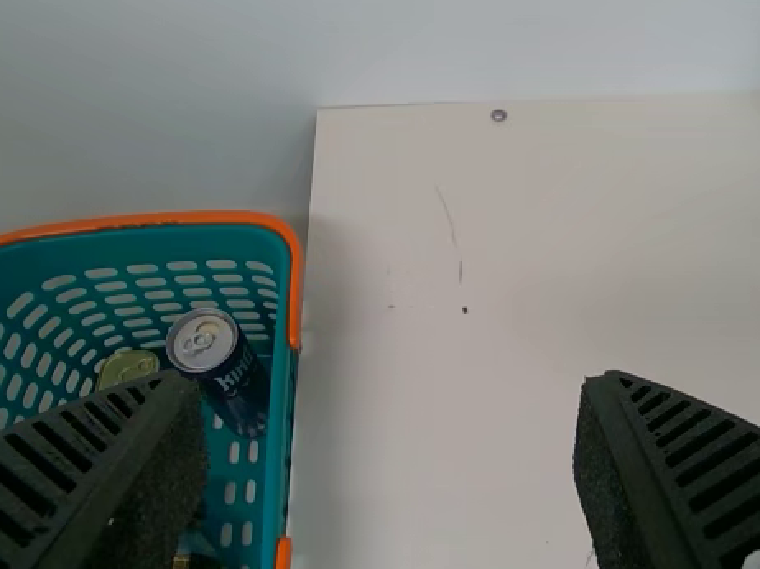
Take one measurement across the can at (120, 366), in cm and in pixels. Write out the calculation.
Physical size ~ 5.3 cm
Edges: (99, 374), (156, 355)
Apparent size = sqrt((156 - 99)**2 + (374 - 355)**2) = 60 px
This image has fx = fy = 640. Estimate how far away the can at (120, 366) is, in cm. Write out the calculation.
Depth = focal length * physical size / apparent size = 640 * 5.3 / 60 = 56.5 cm
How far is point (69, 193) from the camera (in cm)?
69.4
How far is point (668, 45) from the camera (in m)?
0.55
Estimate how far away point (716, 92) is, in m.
0.60
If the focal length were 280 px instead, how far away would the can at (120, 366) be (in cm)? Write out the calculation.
Depth = focal length * physical size / apparent size = 280 * 5.3 / 60 = 24.7 cm
